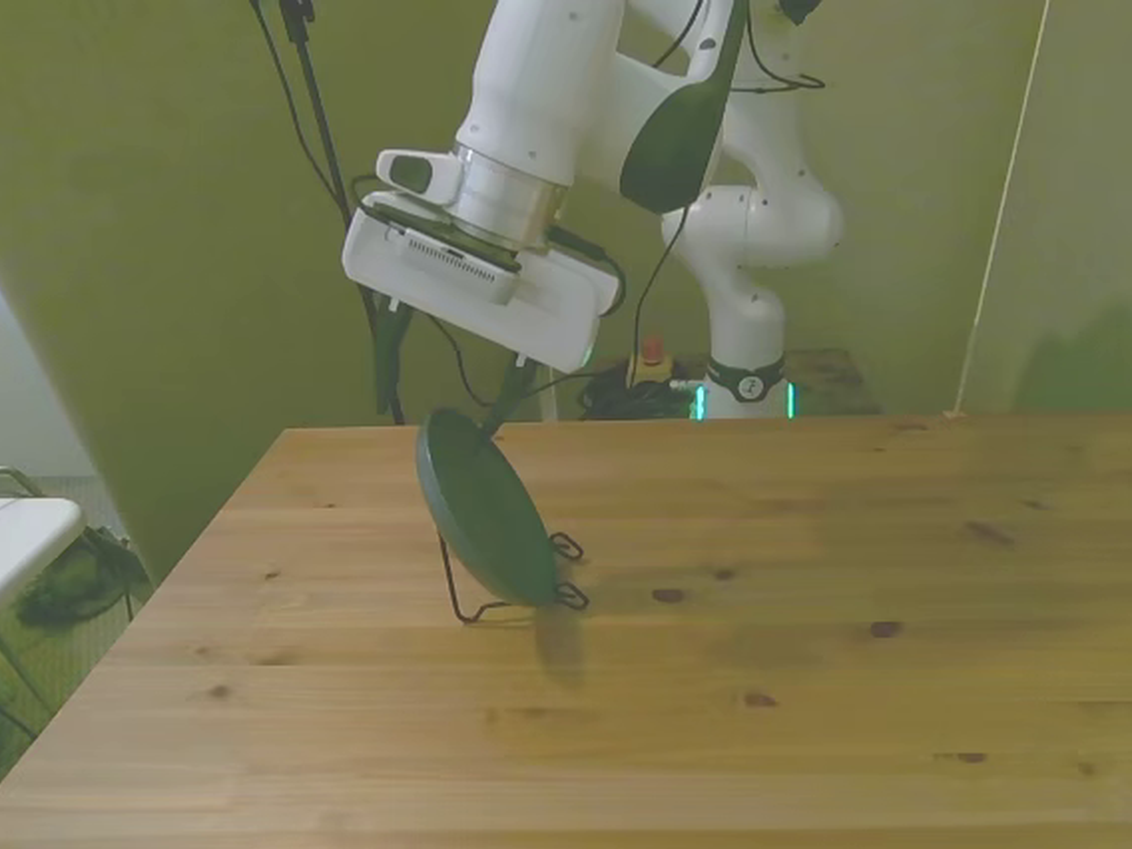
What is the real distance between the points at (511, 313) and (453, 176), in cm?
10.2
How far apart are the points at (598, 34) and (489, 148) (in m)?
0.100
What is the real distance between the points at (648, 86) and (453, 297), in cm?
21.2
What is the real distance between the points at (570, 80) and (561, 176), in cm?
6.1
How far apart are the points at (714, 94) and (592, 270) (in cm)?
16.5
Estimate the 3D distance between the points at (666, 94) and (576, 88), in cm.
9.3
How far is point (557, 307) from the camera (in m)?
0.578
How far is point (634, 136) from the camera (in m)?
0.577
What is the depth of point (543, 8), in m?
0.486
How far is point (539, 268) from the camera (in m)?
0.567
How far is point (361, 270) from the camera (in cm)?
58.8
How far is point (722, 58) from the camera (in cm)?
62.6
